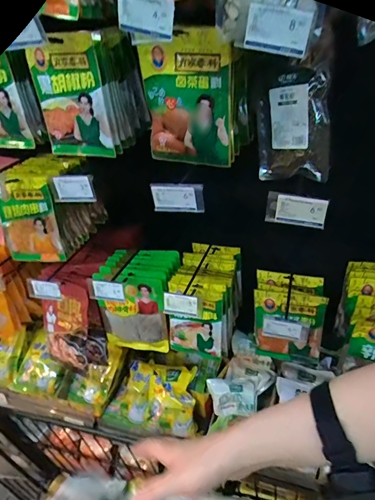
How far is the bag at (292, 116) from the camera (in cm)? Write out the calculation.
Endpoints: (293, 65), (292, 176)
Real size ≈ 17.0 cm
Apparent size = √((293 - 292)² + (176 - 65)²) = 111 px
Focal length ≈ 360 px
Distance from the camera = focal length × real size / apparent size = 360 × 17.0 / 111 = 55.1 cm
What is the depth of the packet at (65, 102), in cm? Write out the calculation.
Endpoints: (58, 32), (82, 156)
Real size ≈ 20.0 cm
Apparent size = √((82 - 58)² + (156 - 32)²) = 126 px
Distance from the camera = focal length × real size / apparent size = 360 × 20.0 / 126 = 57.1 cm
